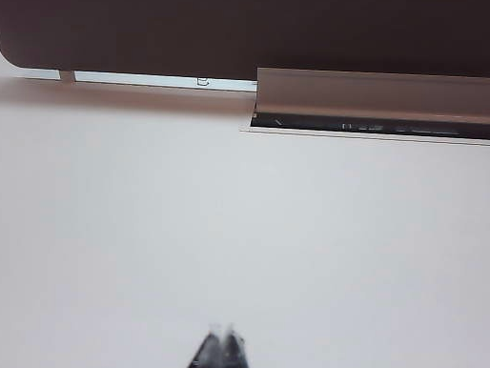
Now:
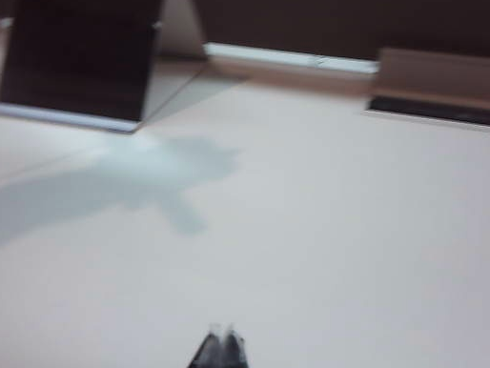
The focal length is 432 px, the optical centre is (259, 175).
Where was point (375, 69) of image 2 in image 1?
[253, 87]
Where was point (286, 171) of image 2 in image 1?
[164, 195]
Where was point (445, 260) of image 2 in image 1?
[313, 264]
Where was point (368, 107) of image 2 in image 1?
[252, 123]
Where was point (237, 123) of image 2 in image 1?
[115, 150]
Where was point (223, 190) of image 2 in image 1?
[97, 222]
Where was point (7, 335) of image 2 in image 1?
out of view
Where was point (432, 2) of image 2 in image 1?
[296, 23]
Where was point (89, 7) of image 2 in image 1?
out of view
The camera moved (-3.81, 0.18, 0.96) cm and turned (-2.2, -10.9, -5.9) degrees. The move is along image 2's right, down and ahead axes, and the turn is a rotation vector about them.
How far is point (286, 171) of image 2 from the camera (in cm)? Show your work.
Same point in image 1: (164, 195)
Lens distortion: small
Without the rotation = (164, 195) rotated by (2.2, 10.9, 5.9) degrees = (247, 173)
Disparity in x = 247 - 286 = -39 px
Pixels from centre = 247 - 259 = -12 px
Depth = (focal length * move right - pixels from centre * move ahead) / disparity = (432 * (-3.81) - (-12) * 0.96) / (-39) = (-1645.92 - (-11.52)) / (-39) = -1634.4 / (-39) = 41.9 cm
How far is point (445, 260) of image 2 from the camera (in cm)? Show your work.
Same point in image 1: (313, 264)
Lens distortion: small
Without the rotation = (313, 264) rotated by (2.2, 10.9, 5.9) degrees = (390, 260)
Disparity in x = 390 - 445 = -55 px
Pixels from centre = 390 - 259 = 131 px
Depth = (focal length * move right - pixels from centre * move ahead) / disparity = (432 * (-3.81) - 131 * 0.96) / (-55) = (-1645.92 - 125.76) / (-55) = -1771.68 / (-55) = 32.2 cm
